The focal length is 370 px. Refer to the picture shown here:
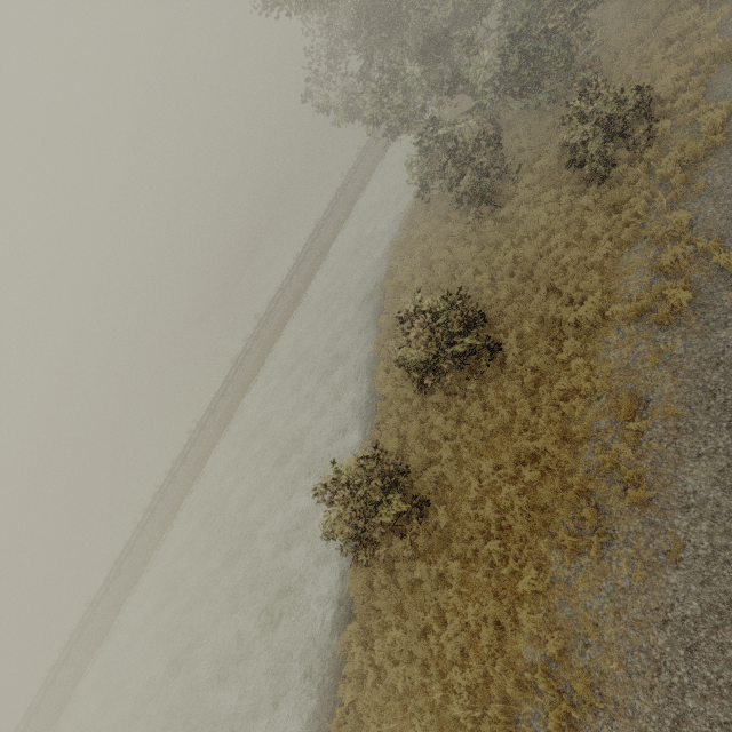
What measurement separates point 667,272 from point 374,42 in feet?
45.3

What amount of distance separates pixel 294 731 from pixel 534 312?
1423 centimetres

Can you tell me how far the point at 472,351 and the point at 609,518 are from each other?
18.4 ft

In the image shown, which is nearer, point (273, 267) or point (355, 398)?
point (355, 398)

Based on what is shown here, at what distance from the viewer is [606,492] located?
7695 mm

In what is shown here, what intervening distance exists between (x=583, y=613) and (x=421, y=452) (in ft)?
18.6

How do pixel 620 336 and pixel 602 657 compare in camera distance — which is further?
pixel 620 336

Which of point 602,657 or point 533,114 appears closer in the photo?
point 602,657

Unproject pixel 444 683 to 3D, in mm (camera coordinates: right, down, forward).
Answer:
(1761, 7134, 8227)

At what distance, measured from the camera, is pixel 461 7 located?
49.5 ft

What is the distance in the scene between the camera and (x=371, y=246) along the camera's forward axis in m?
25.6

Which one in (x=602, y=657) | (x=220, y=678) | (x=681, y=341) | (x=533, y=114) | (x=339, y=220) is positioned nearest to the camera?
(x=602, y=657)

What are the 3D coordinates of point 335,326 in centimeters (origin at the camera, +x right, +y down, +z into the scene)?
(-190, -248, 2300)

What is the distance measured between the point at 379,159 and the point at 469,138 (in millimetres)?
23419

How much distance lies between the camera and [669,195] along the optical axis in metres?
9.77

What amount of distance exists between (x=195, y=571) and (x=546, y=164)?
26.4 meters

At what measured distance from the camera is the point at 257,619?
14.3 metres

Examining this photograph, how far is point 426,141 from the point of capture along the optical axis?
51.9 ft

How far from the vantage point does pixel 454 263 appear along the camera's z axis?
16.2 meters

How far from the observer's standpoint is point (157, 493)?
28.9 meters

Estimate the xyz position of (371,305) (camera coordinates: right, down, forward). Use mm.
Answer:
(292, -3402, 20734)

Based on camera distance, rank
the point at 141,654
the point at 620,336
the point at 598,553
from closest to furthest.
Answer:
the point at 598,553
the point at 620,336
the point at 141,654
